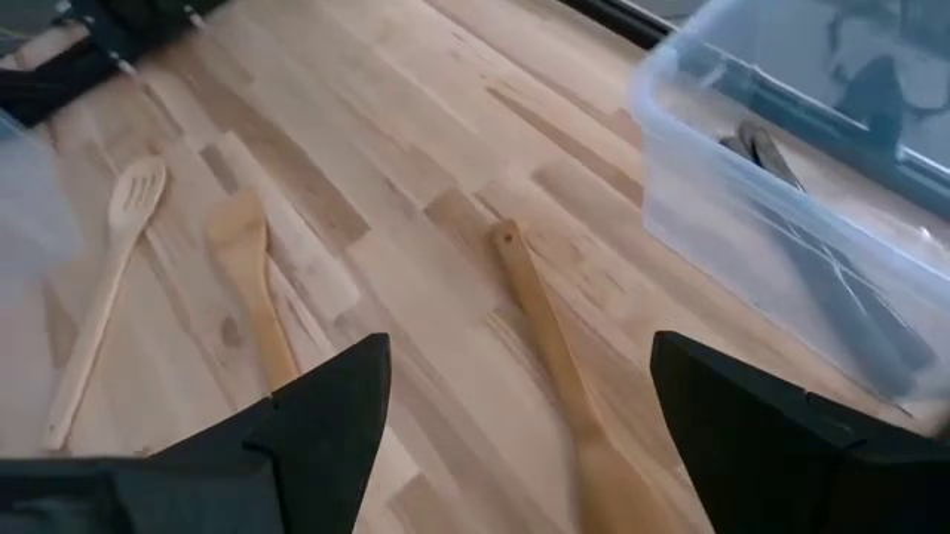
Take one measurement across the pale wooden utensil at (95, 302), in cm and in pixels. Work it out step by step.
True size ≈ 29.8 cm
Edge pixels: (43, 442), (150, 157)
Apparent size = √((150 − 43)² + (442 − 157)²) = 304 px
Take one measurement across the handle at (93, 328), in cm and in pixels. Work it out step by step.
True size ≈ 19.6 cm
Edge pixels: (49, 448), (126, 241)
Apparent size = √((126 − 49)² + (448 − 241)²) = 221 px
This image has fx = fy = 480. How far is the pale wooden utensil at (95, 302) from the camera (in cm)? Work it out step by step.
Depth = focal length × true size ÷ apparent size = 480 × 29.8 ÷ 304 = 47.1 cm
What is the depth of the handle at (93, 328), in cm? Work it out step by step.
Depth = focal length × true size ÷ apparent size = 480 × 19.6 ÷ 221 = 42.6 cm
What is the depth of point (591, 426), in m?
0.33
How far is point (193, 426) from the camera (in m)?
0.39
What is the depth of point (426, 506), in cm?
33.2
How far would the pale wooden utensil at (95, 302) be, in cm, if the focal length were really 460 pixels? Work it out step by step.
Depth = focal length × true size ÷ apparent size = 460 × 29.8 ÷ 304 = 45.1 cm
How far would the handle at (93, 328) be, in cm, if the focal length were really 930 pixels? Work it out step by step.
Depth = focal length × true size ÷ apparent size = 930 × 19.6 ÷ 221 = 82.5 cm
